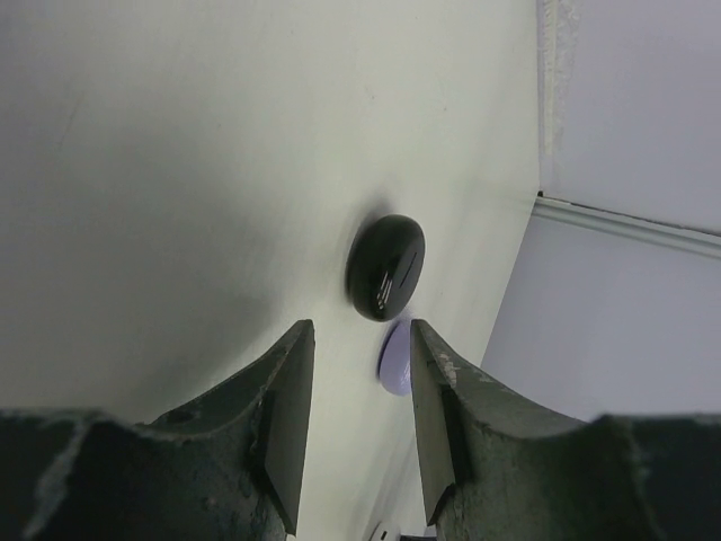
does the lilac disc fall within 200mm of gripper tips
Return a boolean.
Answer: True
